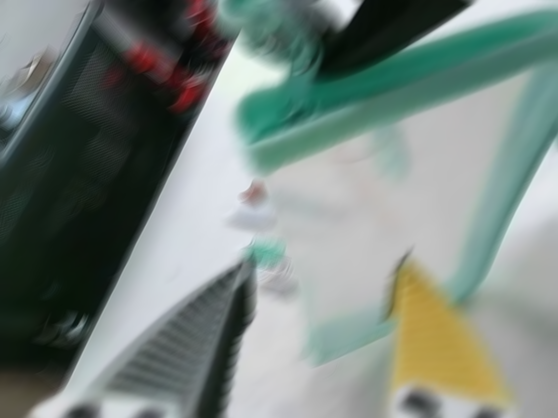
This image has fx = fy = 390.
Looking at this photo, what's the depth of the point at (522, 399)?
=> 9.5 inches
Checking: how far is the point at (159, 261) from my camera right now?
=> 21.6 inches
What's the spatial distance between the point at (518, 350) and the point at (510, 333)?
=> 0.4 inches
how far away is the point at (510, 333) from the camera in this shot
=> 10.3 inches
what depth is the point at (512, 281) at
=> 10.7 inches
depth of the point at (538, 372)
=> 9.6 inches
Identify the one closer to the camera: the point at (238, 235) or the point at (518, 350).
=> the point at (518, 350)
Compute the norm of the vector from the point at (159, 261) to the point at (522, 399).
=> 17.5 inches
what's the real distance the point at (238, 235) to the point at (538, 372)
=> 12.5 inches
